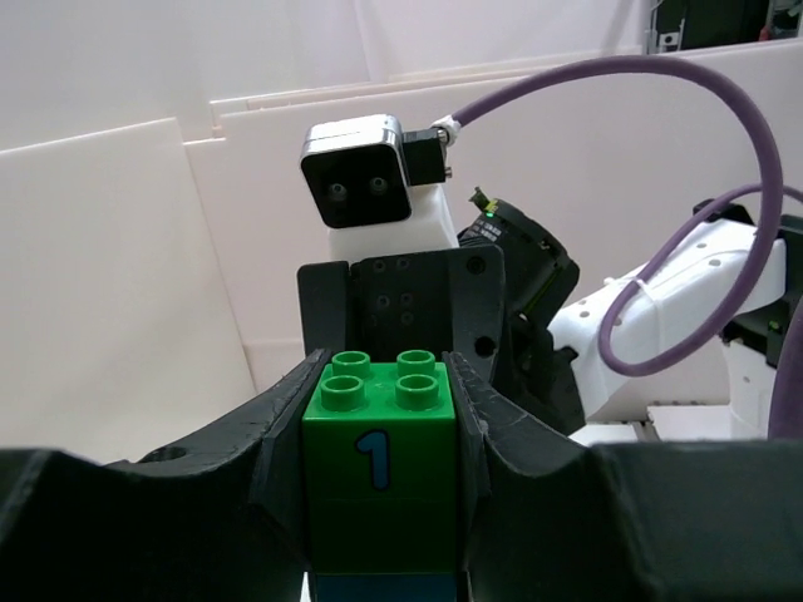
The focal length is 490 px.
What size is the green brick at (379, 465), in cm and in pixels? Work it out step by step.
Actual size: about 4.7 cm
Opposite edges: (379, 364), (379, 572)
Size in pixels = 572 - 364 = 208 px
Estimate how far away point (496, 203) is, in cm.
27.8
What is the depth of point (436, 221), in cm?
21.7
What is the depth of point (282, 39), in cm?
109.3
